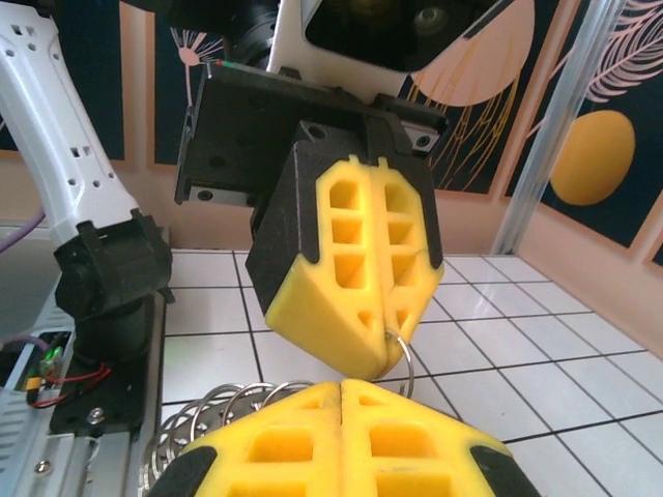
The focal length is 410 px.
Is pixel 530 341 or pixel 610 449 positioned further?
pixel 530 341

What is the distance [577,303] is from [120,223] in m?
0.736

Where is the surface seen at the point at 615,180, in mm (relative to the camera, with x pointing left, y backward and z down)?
(-507, -722, -129)

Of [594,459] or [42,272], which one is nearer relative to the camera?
[594,459]

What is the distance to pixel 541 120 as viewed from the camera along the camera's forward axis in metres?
0.821

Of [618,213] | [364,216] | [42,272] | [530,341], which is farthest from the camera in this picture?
[618,213]

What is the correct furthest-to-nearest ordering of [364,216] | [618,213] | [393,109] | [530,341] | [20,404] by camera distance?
[618,213] → [530,341] → [20,404] → [393,109] → [364,216]

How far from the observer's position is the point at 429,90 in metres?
0.725

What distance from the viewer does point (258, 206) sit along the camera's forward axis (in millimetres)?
166

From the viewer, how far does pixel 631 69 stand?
700 millimetres

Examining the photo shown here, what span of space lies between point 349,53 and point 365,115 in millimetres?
23

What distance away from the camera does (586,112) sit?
0.776 m

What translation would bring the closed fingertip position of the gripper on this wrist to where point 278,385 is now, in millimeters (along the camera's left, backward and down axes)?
(56, -322, 101)

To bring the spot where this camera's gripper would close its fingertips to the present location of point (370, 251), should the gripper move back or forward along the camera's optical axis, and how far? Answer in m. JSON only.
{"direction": "forward", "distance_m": 0.026}

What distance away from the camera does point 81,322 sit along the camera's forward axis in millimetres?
372

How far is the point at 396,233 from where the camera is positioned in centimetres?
13.1

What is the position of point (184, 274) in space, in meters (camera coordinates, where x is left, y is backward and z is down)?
(0.208, -0.582, 0.031)

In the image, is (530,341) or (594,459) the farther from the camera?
(530,341)

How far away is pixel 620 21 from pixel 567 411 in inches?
27.02

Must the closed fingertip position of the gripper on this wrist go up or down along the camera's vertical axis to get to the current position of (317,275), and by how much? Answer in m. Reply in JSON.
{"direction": "up", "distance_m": 0.028}

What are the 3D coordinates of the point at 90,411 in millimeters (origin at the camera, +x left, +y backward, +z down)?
(208, -350, 137)

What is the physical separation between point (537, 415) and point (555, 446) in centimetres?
4.0

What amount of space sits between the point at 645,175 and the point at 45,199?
2.761ft

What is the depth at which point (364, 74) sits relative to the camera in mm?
148

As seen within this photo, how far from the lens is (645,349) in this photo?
0.631m

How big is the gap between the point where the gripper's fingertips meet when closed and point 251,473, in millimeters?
38

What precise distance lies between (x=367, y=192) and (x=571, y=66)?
2.780ft
